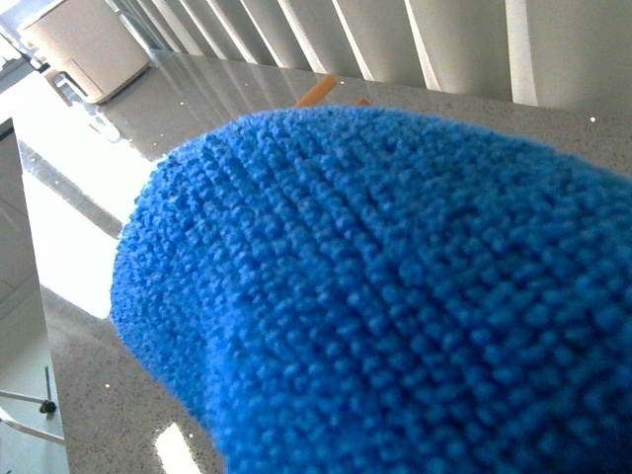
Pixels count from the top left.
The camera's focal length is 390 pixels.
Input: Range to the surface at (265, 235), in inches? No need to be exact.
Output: About 3 in
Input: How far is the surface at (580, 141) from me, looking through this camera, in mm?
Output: About 405 mm
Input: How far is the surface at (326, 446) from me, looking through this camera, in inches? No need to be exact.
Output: About 2 in
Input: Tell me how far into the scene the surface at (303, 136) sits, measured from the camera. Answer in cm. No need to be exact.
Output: About 9 cm
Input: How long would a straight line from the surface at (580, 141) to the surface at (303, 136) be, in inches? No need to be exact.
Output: About 17 in
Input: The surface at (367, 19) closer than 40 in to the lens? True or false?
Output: True
